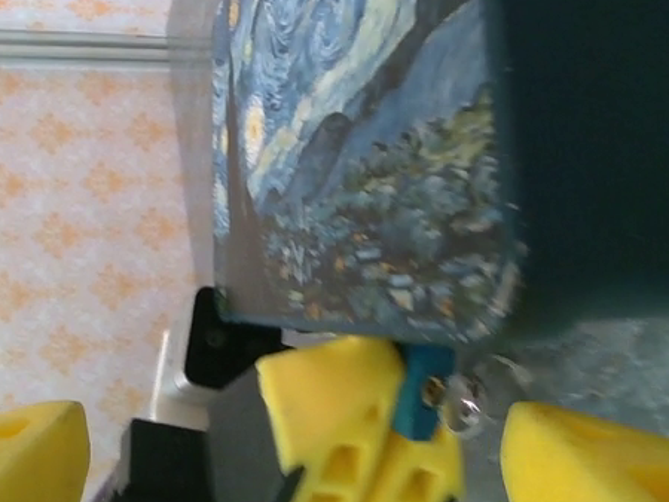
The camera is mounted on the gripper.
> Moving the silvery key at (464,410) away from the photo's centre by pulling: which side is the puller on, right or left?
right
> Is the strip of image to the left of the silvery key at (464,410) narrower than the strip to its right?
no
